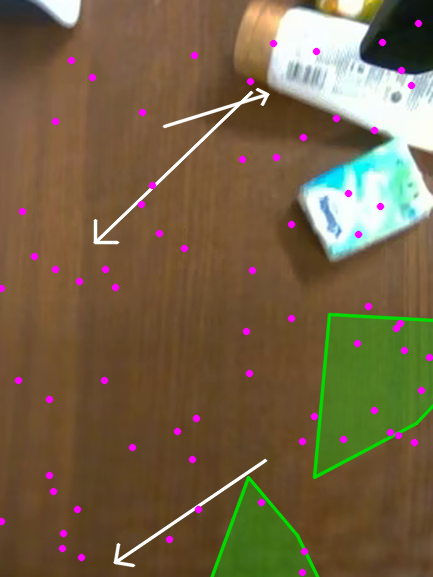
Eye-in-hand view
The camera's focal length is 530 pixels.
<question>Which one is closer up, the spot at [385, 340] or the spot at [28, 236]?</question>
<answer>The spot at [385, 340].</answer>
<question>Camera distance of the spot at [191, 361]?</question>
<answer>15.5 in.</answer>
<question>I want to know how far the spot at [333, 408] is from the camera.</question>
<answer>14.6 in.</answer>
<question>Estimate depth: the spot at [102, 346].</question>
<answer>16.0 in.</answer>
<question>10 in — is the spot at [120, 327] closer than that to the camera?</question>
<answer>No.</answer>
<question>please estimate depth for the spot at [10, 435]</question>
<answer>16.4 in.</answer>
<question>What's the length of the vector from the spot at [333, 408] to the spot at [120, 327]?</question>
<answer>6.7 in.</answer>
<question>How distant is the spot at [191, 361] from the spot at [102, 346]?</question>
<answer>2.8 in.</answer>
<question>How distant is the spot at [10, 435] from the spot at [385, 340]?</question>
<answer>11.9 in.</answer>
